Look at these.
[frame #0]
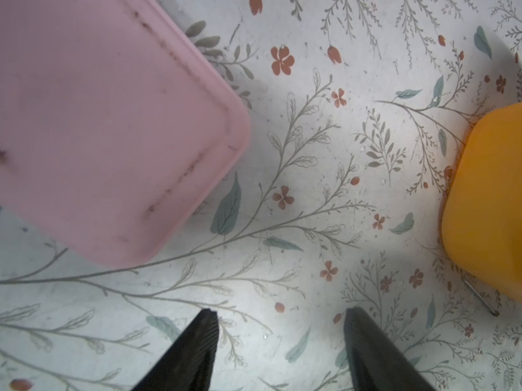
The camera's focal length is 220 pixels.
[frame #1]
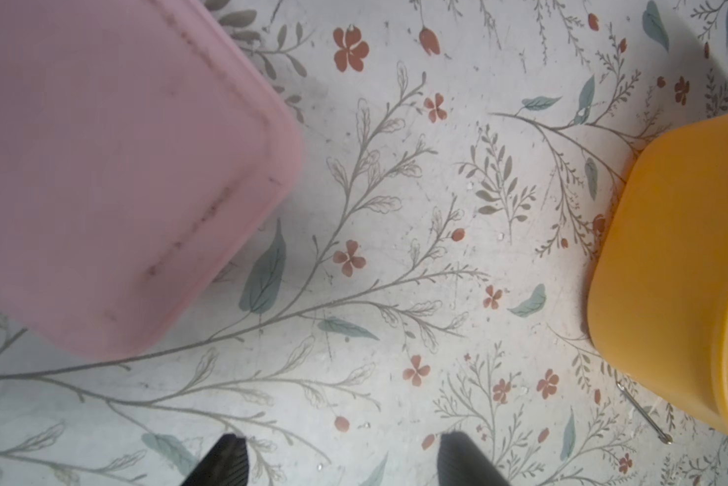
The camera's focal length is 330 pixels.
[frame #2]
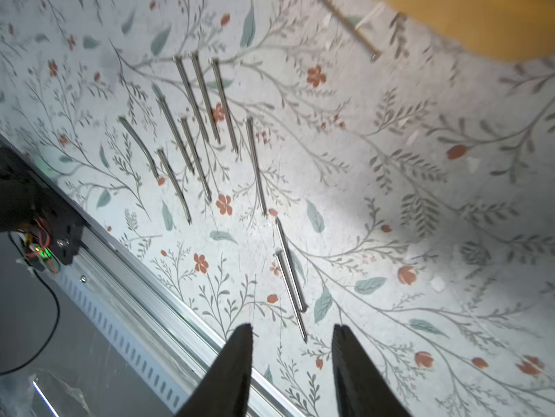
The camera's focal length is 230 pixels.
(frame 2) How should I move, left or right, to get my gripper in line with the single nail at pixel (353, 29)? Easy: right.
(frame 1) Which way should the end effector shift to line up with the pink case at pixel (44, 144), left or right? For the pink case at pixel (44, 144), it's left.
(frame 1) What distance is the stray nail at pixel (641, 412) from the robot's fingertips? Roughly 0.254 metres.
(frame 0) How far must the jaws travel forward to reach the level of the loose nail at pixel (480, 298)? Around 0.096 metres to go.
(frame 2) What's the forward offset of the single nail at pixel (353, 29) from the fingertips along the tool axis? Around 0.127 metres forward.
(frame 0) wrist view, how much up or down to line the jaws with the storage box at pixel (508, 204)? Estimate: 0.016 metres up.
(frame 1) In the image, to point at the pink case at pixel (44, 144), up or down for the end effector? Should be up.
